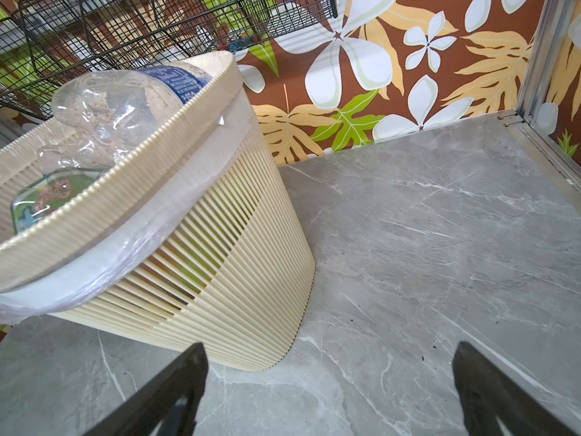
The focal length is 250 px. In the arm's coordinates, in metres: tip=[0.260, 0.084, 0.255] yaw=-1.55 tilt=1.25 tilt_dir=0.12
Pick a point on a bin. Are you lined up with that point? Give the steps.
Bin: at (217, 288)
Where the gripper would land if lowered straight down: (392, 426)
Gap right in the picture ≈ -0.111 m
Gap up in the picture ≈ 0.074 m
Picture right, in the arm's axes = (cos(yaw), sin(yaw)) = (cos(-1.55), sin(-1.55)) = (0.021, -1.000)
Picture up, in the arm's axes = (-sin(yaw), cos(yaw)) = (1.000, 0.021)
Move = gap right × picture right + gap up × picture up = -0.111 × (0.021, -1.000) + 0.074 × (1.000, 0.021) = (0.072, 0.113) m
Goal = tip + move = (0.260, 0.084) + (0.072, 0.113) = (0.332, 0.197) m
Length of the move = √(0.072² + 0.113²) = 0.134 m
Lined up (within 0.02 m)? 0.134 ≥ 0.02, so no
